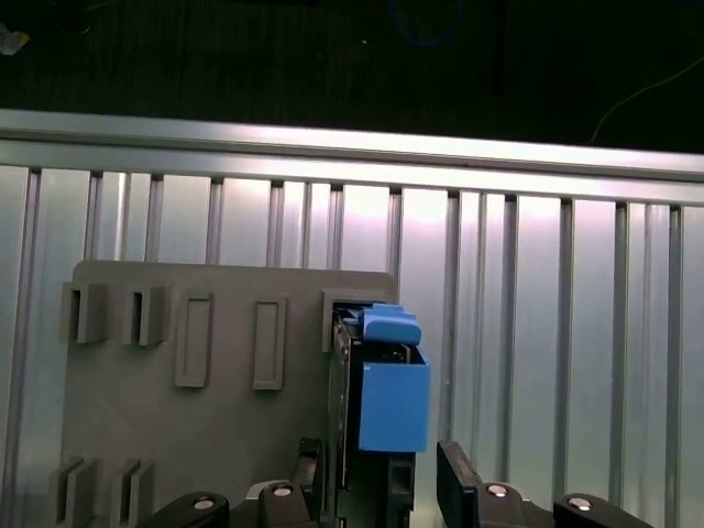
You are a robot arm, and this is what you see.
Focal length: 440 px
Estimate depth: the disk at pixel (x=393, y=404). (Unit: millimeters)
That's 128mm.
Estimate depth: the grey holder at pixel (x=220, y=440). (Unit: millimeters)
That's 272mm.
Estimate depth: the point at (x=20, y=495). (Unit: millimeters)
That's 271mm.
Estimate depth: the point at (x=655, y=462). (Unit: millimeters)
That's 294mm.
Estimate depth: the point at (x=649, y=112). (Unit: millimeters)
That's 1148mm.
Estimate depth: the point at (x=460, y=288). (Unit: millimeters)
That's 292mm.
